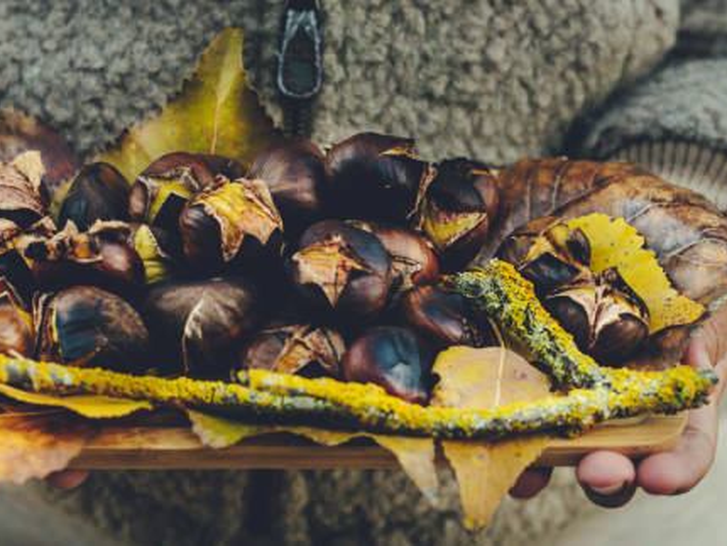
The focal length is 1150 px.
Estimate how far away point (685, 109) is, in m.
0.498
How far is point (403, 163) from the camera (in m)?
0.407
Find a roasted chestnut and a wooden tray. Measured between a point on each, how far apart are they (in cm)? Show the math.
Roasted chestnut: pixel (83, 257), depth ~ 38.9 cm
Wooden tray: pixel (286, 452), depth ~ 38.4 cm
Gap in the image plane ~ 9.5 cm
Depth gap = 38.9 - 38.4 = 0.5 cm
Distance = sqrt(gap in the image plane**2 + depth gap**2) = sqrt(9.5**2 + 0.5**2) = 9.5 cm
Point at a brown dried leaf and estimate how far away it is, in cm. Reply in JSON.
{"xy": [651, 213], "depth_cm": 42.6}
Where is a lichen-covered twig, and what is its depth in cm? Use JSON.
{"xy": [357, 399], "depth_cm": 36.4}
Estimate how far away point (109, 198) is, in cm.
42.5
